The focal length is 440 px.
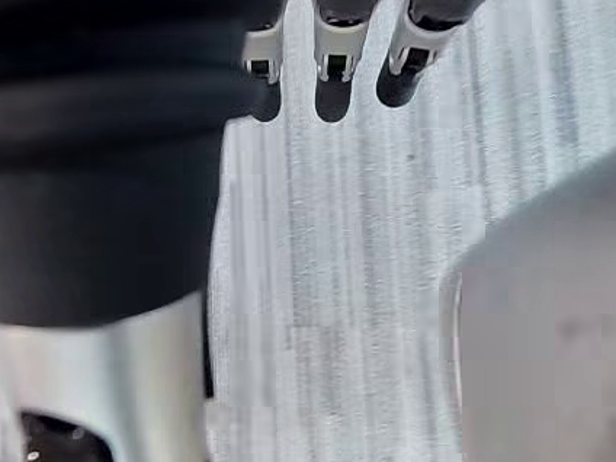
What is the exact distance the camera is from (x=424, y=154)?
1.939 feet

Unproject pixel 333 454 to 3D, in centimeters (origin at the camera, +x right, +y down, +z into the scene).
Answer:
(3.3, 31.0, 63.0)

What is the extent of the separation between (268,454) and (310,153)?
1.519 feet

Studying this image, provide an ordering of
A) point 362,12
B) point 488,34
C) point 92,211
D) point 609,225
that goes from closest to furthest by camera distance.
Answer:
point 92,211 < point 362,12 < point 609,225 < point 488,34

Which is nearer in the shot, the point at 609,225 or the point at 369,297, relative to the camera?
the point at 609,225

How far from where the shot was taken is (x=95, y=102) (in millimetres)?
37

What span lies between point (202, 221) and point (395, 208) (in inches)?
22.50

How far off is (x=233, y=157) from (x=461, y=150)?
0.362 metres

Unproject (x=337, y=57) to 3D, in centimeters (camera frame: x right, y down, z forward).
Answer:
(1.0, -6.2, 15.7)

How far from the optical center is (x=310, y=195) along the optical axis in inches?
26.28

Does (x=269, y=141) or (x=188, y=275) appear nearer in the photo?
(x=188, y=275)

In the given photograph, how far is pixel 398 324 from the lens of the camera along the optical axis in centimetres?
59.7

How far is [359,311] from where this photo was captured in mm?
622

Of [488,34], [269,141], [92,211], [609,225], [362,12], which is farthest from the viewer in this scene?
[269,141]

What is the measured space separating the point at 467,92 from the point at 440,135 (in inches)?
2.38

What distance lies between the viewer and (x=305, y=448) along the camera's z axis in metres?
0.650

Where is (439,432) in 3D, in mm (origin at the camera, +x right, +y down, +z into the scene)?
(159, 246, 568)

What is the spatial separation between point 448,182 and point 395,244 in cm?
10.4

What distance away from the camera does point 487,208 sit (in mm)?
553

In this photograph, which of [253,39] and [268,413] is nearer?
[253,39]

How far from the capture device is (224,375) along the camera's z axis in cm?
72.3

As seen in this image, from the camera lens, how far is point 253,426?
0.692 metres

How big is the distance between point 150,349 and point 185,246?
0.038 ft
